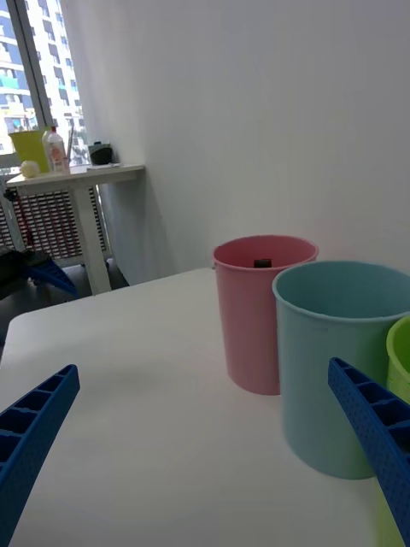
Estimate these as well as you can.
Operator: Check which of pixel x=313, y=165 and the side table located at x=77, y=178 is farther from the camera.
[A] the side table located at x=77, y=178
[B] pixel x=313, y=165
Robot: A
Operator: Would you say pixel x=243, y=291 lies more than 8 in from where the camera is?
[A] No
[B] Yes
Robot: B
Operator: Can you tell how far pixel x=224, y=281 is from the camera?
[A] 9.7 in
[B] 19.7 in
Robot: B
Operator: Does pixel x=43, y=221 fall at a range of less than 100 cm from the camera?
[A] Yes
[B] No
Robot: B
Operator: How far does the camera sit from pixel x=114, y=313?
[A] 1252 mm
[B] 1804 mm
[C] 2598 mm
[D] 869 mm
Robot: D
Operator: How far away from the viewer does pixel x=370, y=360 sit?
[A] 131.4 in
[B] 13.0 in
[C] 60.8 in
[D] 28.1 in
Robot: B
